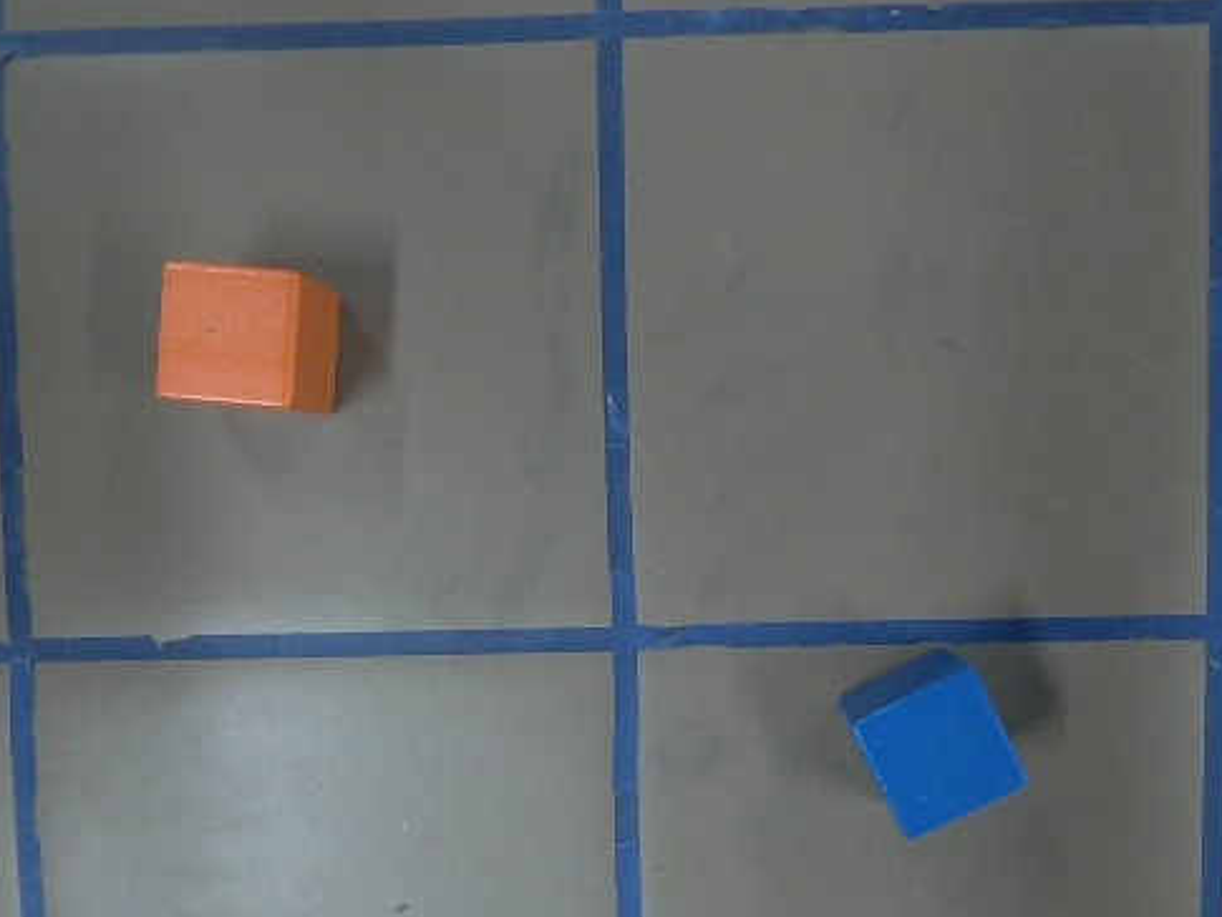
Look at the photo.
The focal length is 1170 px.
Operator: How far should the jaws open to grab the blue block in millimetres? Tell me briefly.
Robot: A gripper closing on the blue block needs an opening of about 49 millimeters.
